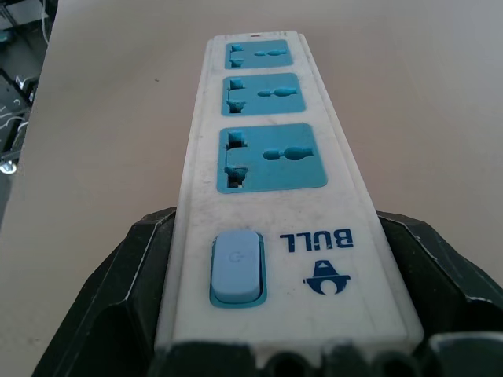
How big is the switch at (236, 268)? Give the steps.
Actual size ≈ 1.7 cm
Edges: (236, 230), (236, 303)
Size in the image = 303 − 230 = 73 px
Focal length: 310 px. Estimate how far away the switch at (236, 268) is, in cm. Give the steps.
Distance = focal length × actual size ÷ size in the image = 310 × 1.7 ÷ 73 = 7.2 cm
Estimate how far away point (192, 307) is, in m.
0.07
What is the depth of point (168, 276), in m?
0.07
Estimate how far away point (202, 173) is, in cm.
9.7
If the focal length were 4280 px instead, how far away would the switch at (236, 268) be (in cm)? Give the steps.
Distance = focal length × actual size ÷ size in the image = 4280 × 1.7 ÷ 73 = 99.7 cm
